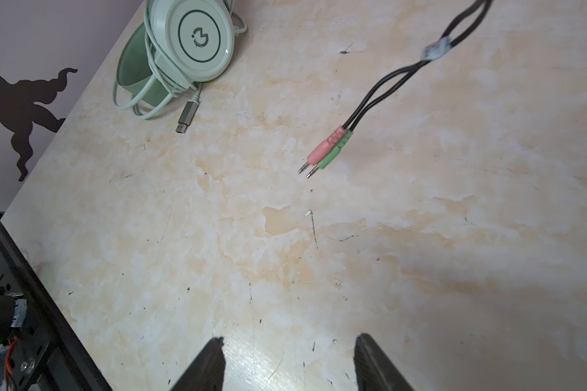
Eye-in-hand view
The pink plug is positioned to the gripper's right.
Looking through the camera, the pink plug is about 19.5 centimeters away.
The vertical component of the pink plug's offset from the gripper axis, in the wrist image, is 3.9 centimeters up.
